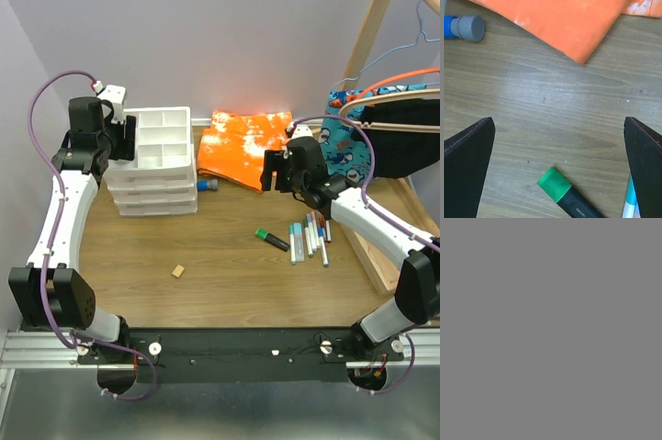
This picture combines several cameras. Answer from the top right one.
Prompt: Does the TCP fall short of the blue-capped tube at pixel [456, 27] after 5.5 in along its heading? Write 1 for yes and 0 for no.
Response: 1

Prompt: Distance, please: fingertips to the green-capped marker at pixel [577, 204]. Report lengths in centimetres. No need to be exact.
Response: 18

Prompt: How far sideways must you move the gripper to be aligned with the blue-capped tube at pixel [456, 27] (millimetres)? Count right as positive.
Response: -130

